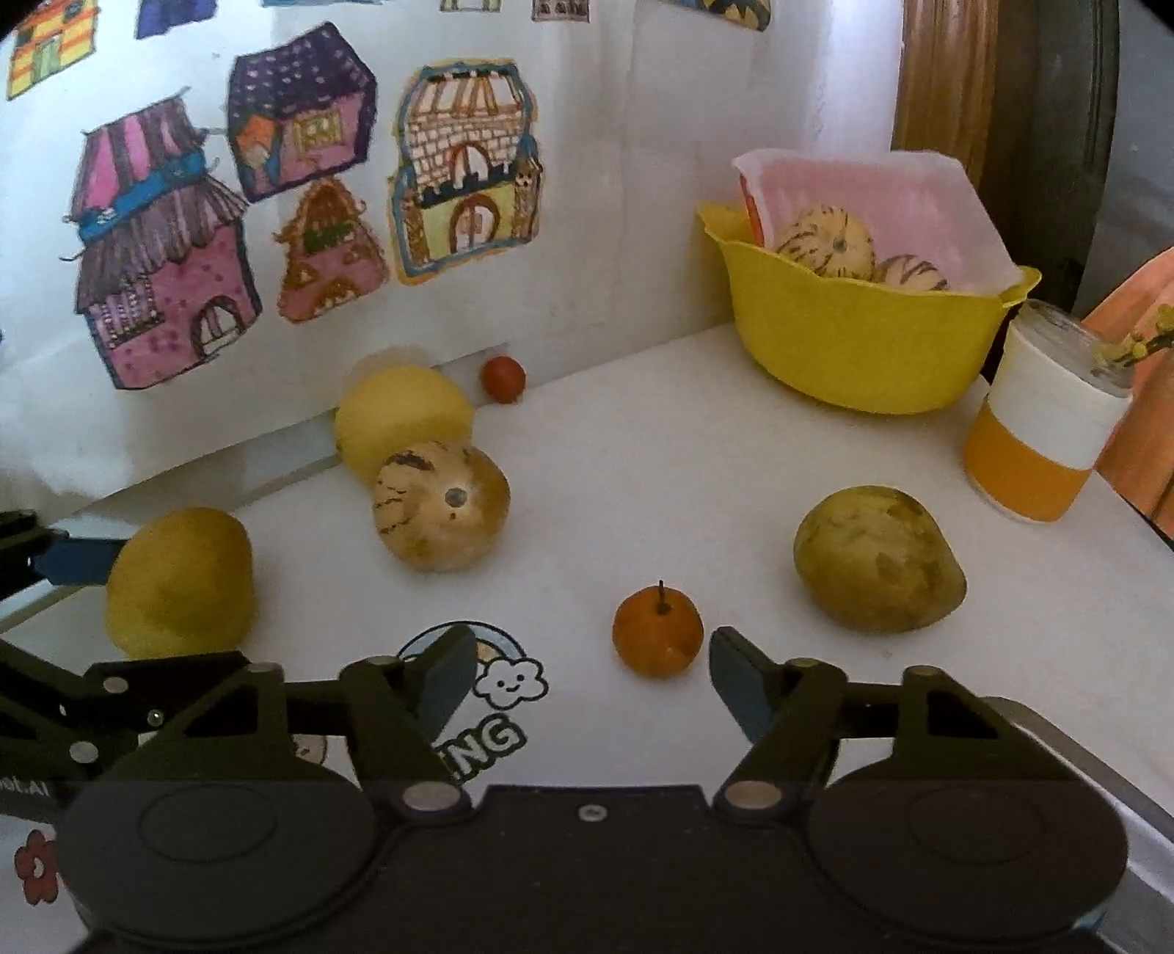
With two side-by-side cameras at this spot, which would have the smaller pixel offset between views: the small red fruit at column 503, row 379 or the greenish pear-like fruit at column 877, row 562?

The small red fruit.

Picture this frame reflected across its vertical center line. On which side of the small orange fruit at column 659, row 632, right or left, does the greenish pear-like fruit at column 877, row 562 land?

Left.

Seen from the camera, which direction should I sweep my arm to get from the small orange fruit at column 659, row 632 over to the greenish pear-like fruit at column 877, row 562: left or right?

Right.

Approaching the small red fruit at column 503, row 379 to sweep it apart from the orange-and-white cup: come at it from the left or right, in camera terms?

Right.

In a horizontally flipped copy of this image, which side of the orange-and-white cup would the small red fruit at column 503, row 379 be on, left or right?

Right.

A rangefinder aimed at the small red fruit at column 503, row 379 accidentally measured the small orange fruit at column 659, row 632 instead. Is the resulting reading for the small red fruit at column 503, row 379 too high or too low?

Too low.

